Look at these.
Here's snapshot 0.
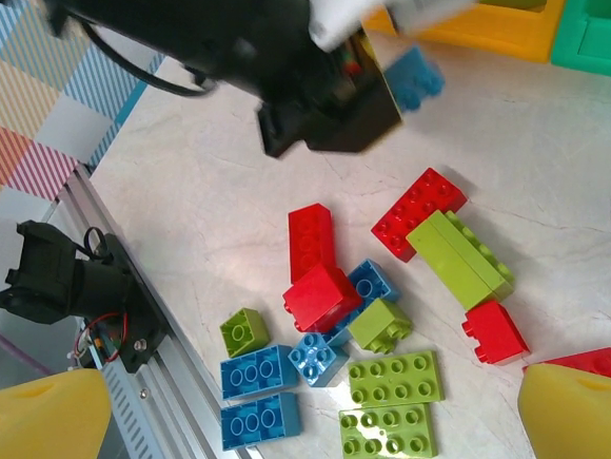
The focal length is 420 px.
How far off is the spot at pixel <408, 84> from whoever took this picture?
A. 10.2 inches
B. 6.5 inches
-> A.
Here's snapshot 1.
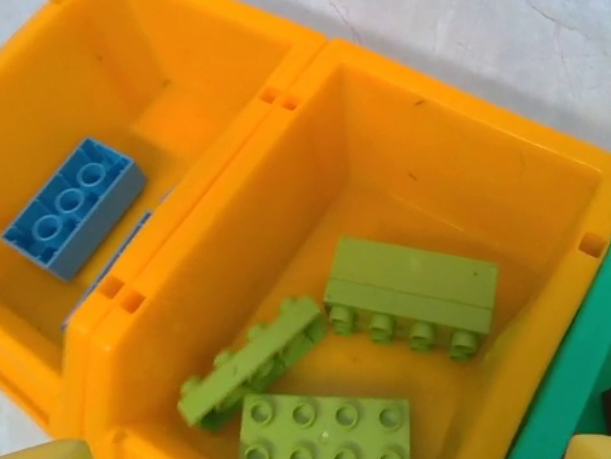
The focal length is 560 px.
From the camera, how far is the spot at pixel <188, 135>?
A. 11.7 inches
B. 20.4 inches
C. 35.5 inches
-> A.
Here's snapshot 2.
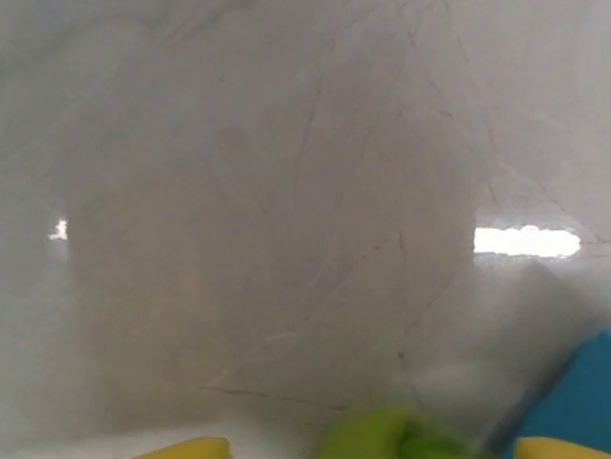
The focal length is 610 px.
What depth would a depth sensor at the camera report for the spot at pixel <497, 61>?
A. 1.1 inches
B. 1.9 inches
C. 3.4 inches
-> C.
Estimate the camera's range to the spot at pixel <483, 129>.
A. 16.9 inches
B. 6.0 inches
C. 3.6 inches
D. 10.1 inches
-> C.
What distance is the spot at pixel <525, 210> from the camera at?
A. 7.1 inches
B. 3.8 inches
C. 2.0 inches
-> B.
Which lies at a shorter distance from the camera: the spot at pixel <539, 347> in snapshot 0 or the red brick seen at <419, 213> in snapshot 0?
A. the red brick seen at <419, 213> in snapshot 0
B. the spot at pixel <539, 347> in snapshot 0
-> B.
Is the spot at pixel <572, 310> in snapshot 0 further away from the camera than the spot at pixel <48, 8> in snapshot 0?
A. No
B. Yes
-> B.
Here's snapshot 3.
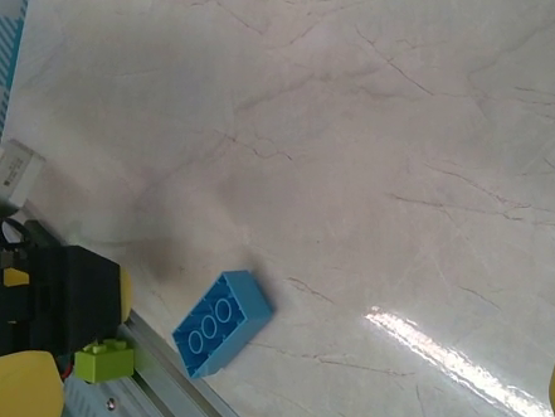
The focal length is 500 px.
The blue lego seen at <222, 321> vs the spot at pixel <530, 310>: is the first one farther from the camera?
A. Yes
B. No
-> A.
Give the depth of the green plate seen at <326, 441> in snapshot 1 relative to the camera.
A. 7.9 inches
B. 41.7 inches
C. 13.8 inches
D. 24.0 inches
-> A.
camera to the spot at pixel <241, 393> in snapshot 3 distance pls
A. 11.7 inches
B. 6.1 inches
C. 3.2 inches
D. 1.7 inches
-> A.
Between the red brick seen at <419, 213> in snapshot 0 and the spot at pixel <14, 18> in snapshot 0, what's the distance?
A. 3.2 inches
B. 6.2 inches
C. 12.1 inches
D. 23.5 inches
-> D.
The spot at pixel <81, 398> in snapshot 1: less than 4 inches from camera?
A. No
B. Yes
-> A.
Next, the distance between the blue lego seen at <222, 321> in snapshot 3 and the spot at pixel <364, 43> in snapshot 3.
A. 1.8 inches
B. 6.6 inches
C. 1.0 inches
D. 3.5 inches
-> B.
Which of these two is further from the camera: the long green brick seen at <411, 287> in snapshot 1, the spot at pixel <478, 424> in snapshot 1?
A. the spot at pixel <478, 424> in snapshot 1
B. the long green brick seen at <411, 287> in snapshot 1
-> B.
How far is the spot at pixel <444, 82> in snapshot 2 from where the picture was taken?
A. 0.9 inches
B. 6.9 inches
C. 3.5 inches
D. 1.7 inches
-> C.
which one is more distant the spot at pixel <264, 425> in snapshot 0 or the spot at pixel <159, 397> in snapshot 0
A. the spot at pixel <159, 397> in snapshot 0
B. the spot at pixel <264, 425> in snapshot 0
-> A.
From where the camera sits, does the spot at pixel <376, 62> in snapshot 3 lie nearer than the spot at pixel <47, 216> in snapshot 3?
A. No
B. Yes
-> B.
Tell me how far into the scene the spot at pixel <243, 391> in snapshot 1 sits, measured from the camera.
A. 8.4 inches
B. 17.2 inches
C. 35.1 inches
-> A.
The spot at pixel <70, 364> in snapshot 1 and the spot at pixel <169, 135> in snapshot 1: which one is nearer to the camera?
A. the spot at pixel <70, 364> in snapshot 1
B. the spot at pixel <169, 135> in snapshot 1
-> A.
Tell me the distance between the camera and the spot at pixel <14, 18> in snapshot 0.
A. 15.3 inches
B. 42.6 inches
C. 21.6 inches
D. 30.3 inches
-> C.
